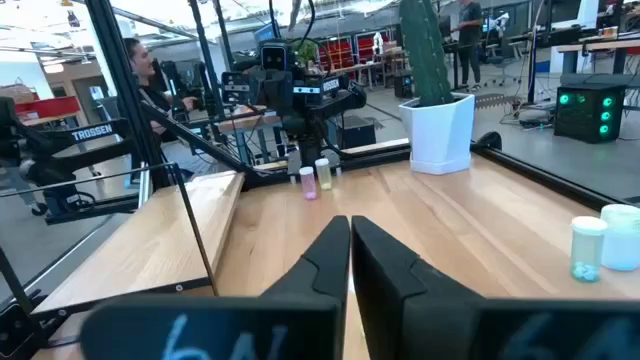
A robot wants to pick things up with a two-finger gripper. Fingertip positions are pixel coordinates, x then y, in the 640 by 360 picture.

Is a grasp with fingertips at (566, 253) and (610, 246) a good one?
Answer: Yes

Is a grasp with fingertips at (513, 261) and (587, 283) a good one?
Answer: No

